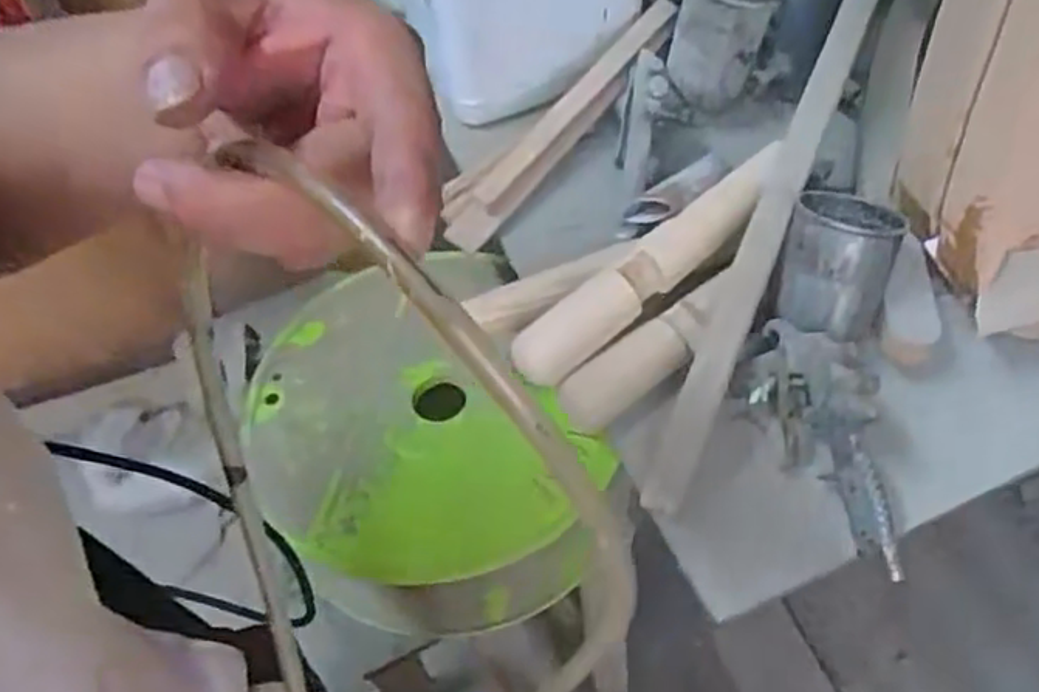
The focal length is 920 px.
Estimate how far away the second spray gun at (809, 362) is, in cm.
64.6
